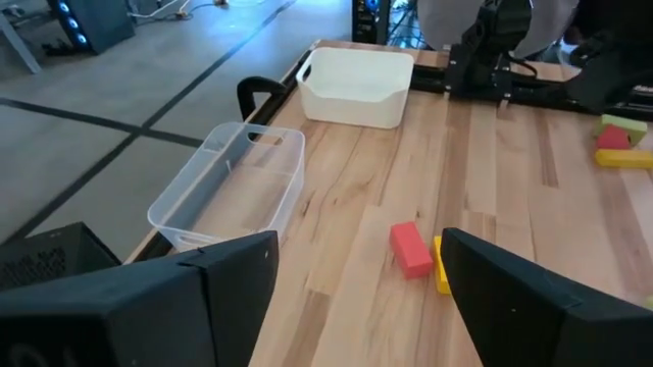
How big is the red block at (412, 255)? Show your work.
True span: about 6.7 cm
Endpoints: (397, 224), (423, 275)
Span in the image = sqrt((423 - 397)^2 + (275 - 224)^2) = 57 px
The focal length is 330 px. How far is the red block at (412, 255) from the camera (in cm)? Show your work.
Depth = focal length * true span / span in the image = 330 * 6.7 / 57 = 38.8 cm
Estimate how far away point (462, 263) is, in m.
0.091
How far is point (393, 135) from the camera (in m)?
0.581
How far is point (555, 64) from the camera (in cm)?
73.0
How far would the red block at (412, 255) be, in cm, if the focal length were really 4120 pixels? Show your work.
Depth = focal length * true span / span in the image = 4120 * 6.7 / 57 = 484.3 cm
